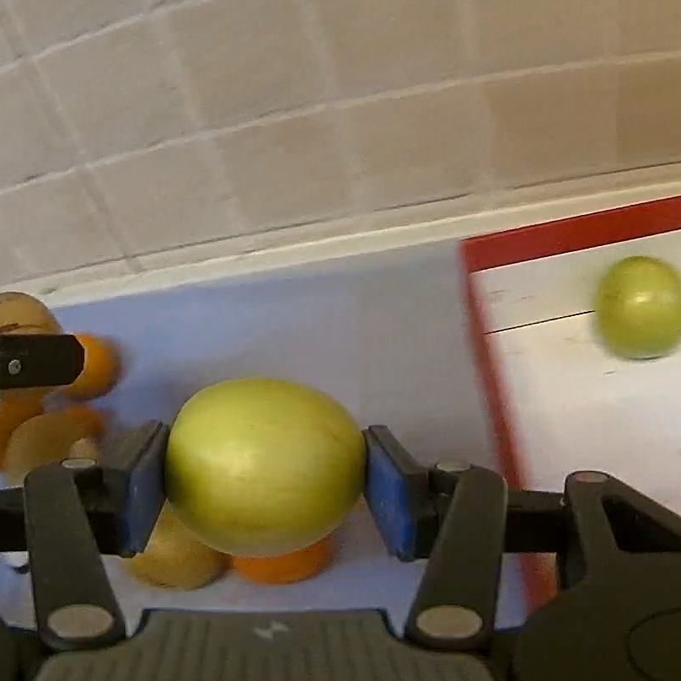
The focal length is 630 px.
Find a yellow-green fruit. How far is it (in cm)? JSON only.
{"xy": [264, 464], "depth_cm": 11.7}
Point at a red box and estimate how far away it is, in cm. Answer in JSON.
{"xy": [648, 219], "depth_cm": 26.9}
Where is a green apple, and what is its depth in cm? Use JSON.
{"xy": [642, 306], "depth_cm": 25.2}
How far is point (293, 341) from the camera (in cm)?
35.2
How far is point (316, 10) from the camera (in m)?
0.286
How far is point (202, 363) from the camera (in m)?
0.361
